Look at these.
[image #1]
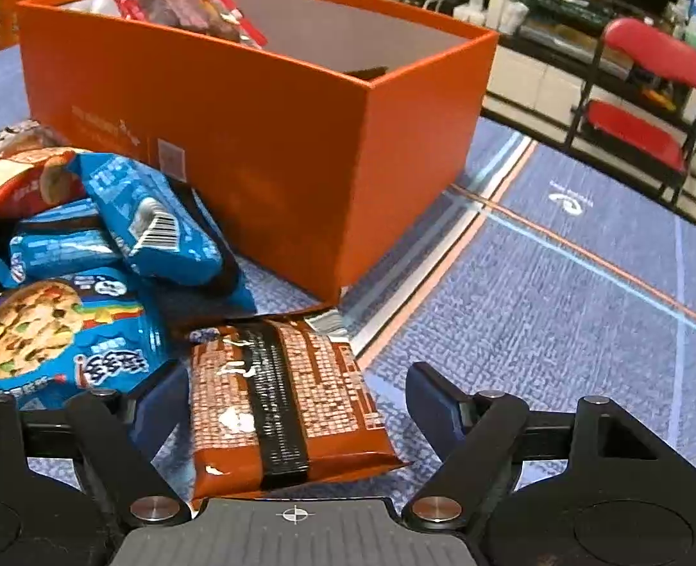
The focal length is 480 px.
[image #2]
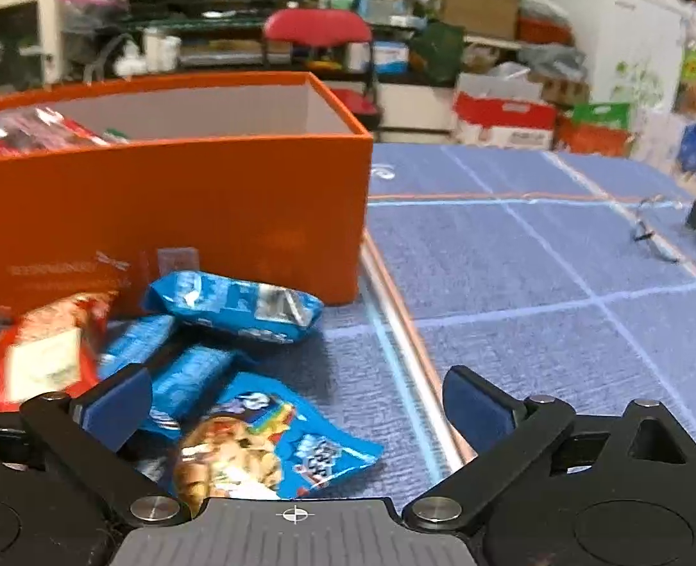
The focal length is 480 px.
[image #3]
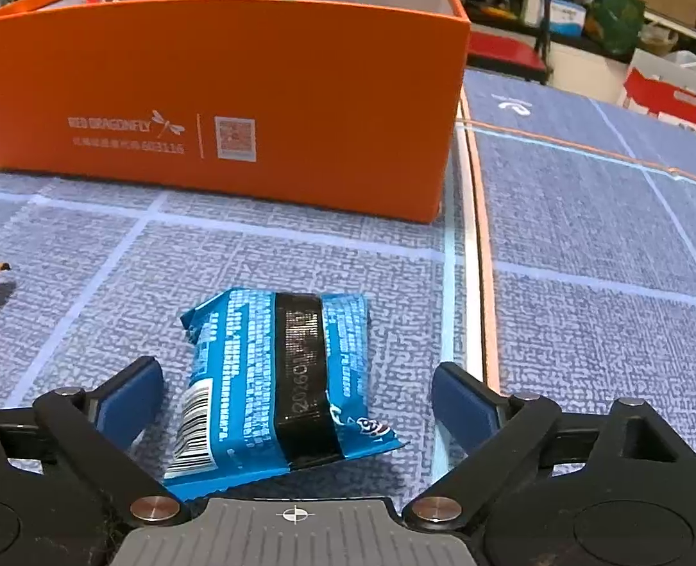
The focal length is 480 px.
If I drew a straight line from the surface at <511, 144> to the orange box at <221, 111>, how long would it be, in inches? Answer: 8.4 in
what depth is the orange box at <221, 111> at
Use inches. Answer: 8.2 in
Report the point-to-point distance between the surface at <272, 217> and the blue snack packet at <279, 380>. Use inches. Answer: 4.7 in
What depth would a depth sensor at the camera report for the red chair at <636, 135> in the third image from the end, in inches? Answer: 36.6 in
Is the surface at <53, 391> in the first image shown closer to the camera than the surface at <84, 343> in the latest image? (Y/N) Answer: Y
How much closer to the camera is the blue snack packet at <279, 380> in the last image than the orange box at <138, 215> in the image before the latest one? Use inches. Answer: 3.4 in
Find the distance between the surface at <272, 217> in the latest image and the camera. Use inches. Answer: 9.3 in
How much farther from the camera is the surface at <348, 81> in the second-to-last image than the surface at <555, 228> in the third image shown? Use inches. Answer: 47.6 in
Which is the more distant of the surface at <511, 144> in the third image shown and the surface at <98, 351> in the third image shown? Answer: the surface at <511, 144> in the third image shown
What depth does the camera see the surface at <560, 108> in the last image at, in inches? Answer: 15.7 in
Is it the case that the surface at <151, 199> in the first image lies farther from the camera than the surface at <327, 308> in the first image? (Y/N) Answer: N
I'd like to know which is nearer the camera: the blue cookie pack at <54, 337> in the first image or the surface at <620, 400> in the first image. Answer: the blue cookie pack at <54, 337> in the first image
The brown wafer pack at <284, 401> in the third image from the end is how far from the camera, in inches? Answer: 6.0 in
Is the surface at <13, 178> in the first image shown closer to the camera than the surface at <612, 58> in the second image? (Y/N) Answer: Y
